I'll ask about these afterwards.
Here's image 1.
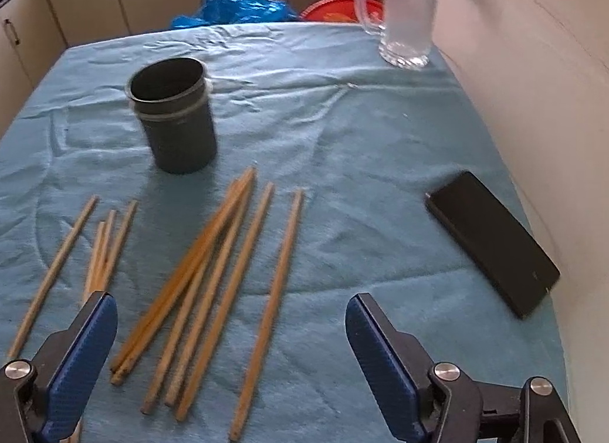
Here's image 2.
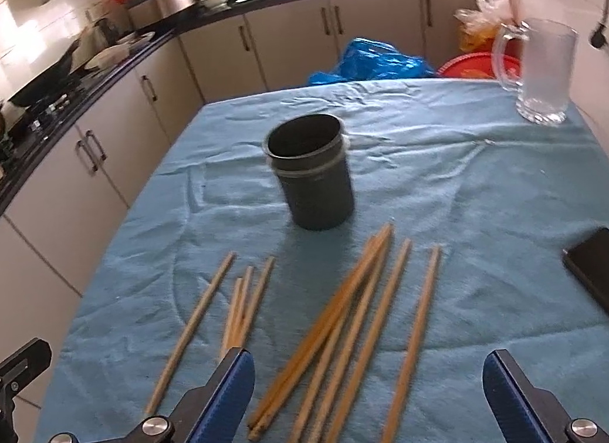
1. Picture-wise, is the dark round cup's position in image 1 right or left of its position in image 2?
Left
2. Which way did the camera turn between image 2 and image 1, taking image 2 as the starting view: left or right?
Right
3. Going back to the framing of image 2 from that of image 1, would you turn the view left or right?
Left
